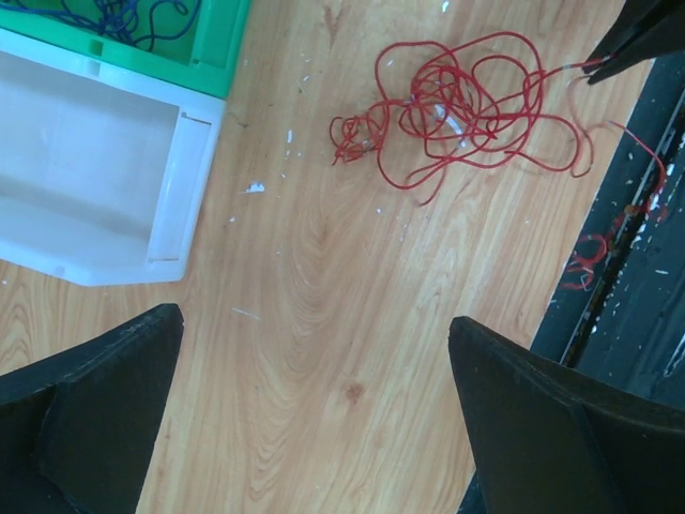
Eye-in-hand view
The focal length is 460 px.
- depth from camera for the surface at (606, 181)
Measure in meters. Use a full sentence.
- The surface at (606, 181) sits 0.32m from the camera.
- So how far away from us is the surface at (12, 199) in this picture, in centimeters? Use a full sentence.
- In camera coordinates, the surface at (12, 199) has a depth of 31cm.
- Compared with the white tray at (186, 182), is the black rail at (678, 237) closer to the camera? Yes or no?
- no
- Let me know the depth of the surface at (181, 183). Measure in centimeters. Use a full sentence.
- The camera sees the surface at (181, 183) at a depth of 28cm.
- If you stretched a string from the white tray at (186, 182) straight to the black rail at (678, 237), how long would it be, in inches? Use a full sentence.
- The Euclidean distance from the white tray at (186, 182) to the black rail at (678, 237) measures 13in.
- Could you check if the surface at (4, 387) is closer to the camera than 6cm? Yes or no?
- no
